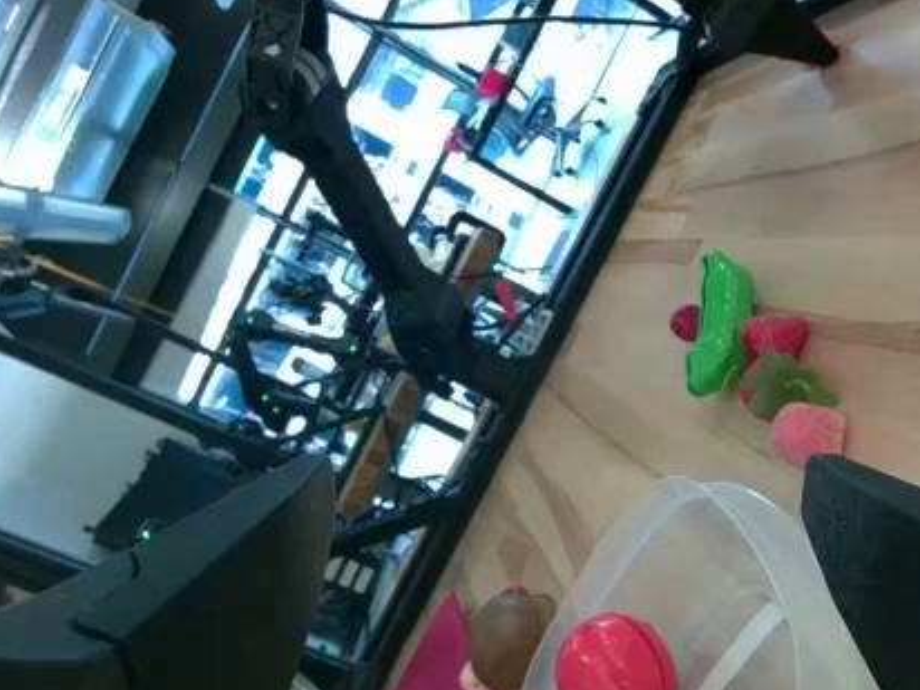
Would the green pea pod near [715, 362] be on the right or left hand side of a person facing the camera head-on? left
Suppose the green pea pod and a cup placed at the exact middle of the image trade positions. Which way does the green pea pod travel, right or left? left
